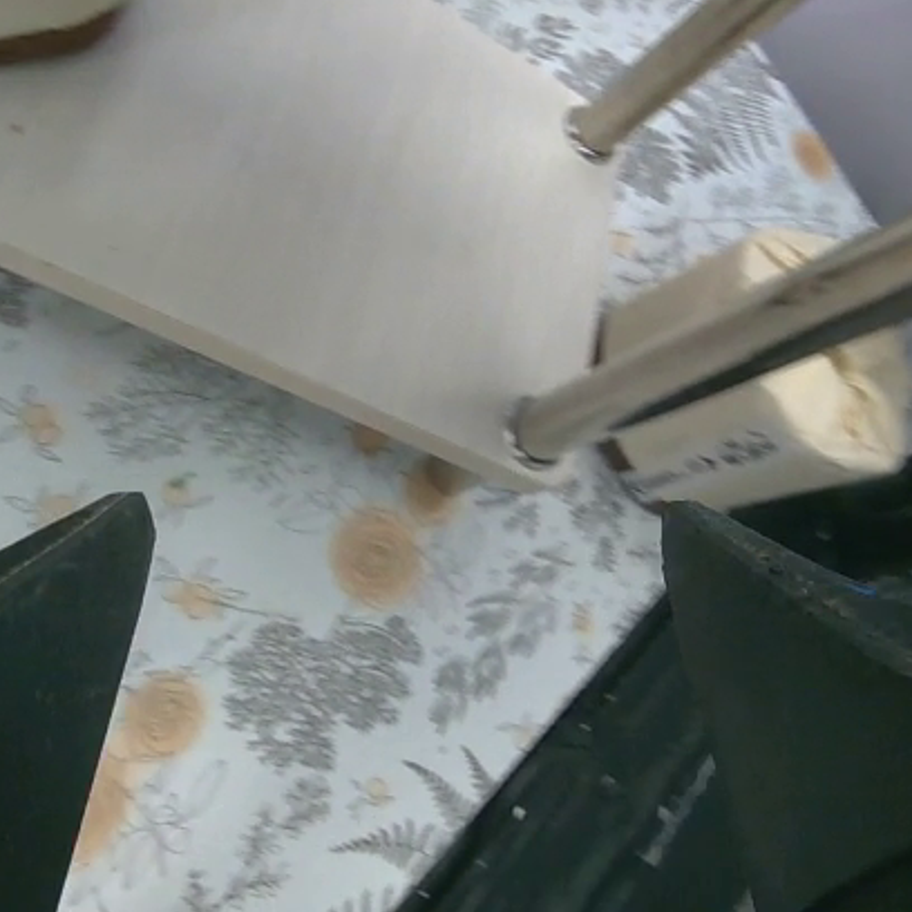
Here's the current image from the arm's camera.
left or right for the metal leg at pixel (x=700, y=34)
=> Right.
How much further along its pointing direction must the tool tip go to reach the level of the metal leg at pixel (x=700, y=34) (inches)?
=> Around 10.1 in.
